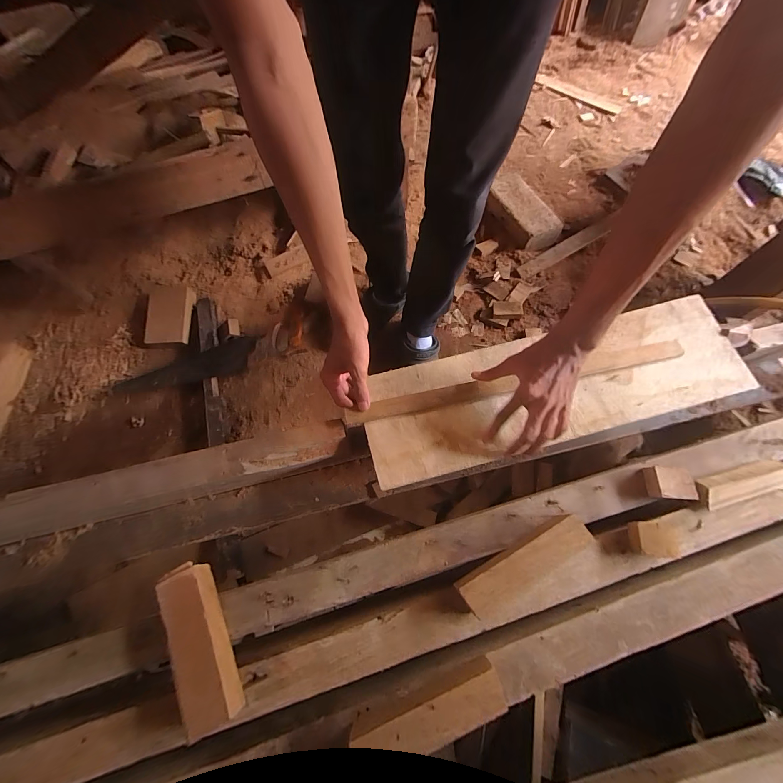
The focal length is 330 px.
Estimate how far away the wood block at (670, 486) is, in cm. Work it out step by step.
Opposite edges: (643, 480), (696, 485)
Actual size ≈ 7.1 cm
Size in pixels = √((696 − 643)² + (485 − 480)²) = 53 px
Distance from the camera = focal length × actual size / size in pixels = 330 × 7.1 / 53 = 44.2 cm
